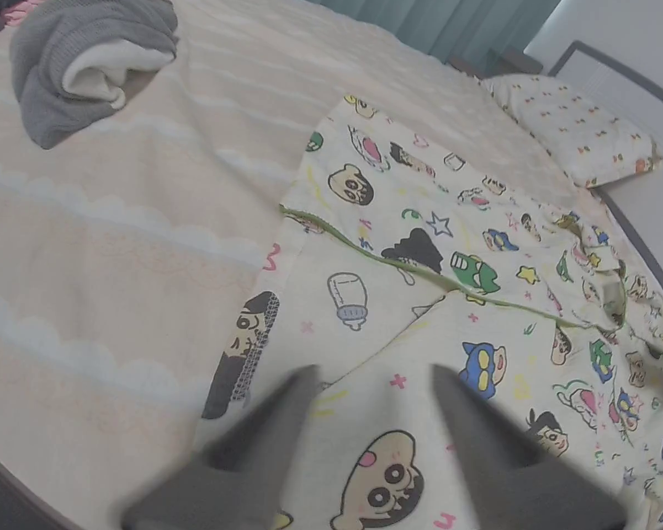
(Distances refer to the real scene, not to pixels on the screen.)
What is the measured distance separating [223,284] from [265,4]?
0.77 meters

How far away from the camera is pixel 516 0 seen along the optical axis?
0.88m

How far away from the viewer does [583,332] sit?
0.740ft

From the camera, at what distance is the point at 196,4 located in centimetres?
37.7

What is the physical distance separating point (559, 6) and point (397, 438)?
6.256ft

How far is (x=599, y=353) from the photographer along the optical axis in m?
0.21

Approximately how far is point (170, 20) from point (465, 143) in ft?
1.44

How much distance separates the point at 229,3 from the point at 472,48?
1.37m

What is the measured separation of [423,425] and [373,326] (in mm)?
59

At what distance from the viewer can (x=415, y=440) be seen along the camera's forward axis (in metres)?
0.13

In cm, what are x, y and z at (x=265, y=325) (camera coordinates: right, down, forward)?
(-3.3, 3.0, 14.3)

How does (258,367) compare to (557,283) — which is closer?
(258,367)

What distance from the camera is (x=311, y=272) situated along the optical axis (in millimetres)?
167

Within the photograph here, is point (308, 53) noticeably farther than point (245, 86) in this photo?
Yes

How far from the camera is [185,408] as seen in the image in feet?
0.36

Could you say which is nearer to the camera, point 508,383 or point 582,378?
point 508,383

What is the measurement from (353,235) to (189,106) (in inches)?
7.12

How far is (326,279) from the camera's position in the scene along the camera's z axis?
0.552 feet

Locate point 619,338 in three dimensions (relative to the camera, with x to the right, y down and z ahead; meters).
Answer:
(0.332, 0.103, 0.235)

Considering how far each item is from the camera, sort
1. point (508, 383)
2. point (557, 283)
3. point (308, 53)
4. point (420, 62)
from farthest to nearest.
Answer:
1. point (420, 62)
2. point (308, 53)
3. point (557, 283)
4. point (508, 383)

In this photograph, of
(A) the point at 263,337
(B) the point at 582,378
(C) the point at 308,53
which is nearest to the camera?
(A) the point at 263,337

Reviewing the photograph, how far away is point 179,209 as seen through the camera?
0.16 meters

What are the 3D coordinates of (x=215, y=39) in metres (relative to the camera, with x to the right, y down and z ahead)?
(-0.174, -0.304, 0.313)
